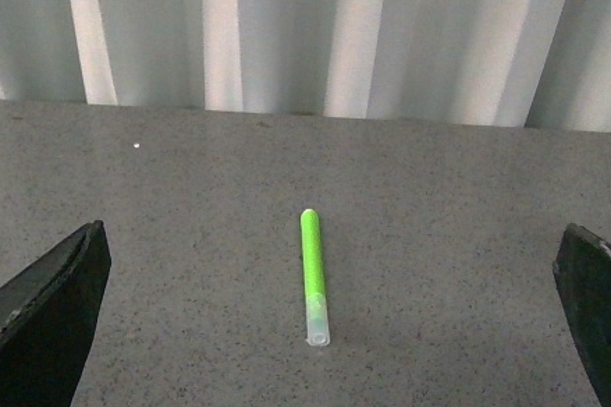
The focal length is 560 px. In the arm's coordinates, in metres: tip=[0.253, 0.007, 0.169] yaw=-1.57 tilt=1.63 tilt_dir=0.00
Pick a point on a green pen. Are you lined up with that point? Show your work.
Green pen: pixel (313, 275)
Where the gripper would land if it went straight down: below the picture
Error right in the picture ≈ 0.028 m
Error up in the picture ≈ 0.259 m
Picture right, in the arm's axes = (cos(yaw), sin(yaw)) = (cos(-1.57), sin(-1.57)) = (0.001, -1.000)
Picture up, in the arm's axes = (-sin(yaw), cos(yaw)) = (1.000, 0.001)
Move = error right · picture right + error up · picture up = 0.028 · (0.001, -1.000) + 0.259 · (1.000, 0.001) = (0.259, -0.028) m
Goal = tip + move = (0.253, 0.007) + (0.259, -0.028) = (0.512, -0.021) m
Distance to move = √(0.259² + (-0.028)²) = 0.261 m
Lined up (within 0.02 m)? 0.261 ≥ 0.02, so no
